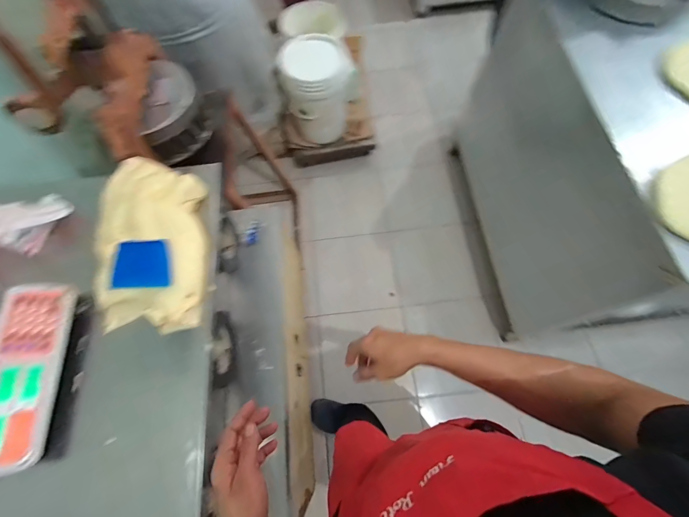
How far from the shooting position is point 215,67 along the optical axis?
51.28 inches

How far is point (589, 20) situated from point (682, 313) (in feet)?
3.670

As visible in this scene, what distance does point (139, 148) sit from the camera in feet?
2.612

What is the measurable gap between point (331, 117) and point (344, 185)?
0.368 metres

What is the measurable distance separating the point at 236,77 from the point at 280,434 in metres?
1.384

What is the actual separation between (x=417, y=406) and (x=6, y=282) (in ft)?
4.551

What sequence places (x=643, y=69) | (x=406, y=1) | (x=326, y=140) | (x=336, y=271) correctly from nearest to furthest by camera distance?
1. (x=643, y=69)
2. (x=336, y=271)
3. (x=326, y=140)
4. (x=406, y=1)

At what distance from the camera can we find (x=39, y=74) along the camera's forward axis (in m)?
0.804

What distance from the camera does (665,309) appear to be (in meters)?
1.231

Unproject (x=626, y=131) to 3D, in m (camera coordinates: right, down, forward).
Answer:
(0.767, -0.344, 0.853)

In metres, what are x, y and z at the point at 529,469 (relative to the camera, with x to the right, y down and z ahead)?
(0.145, 0.166, 0.247)

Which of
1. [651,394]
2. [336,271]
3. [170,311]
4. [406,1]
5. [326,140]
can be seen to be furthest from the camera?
[406,1]

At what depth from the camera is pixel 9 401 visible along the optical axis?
55.5 centimetres

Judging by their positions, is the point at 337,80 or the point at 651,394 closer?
the point at 651,394

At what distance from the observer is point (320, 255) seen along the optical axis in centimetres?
148.1

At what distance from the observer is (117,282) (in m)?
0.641

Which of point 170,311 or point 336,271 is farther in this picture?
point 336,271

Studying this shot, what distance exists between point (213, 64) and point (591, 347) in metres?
2.044

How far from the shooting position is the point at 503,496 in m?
0.222

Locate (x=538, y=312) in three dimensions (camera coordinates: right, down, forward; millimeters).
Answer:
(782, 217, 1266)

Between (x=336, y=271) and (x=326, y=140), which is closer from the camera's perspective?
(x=336, y=271)

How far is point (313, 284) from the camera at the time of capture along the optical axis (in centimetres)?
148.0

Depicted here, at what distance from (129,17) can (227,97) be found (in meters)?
0.423
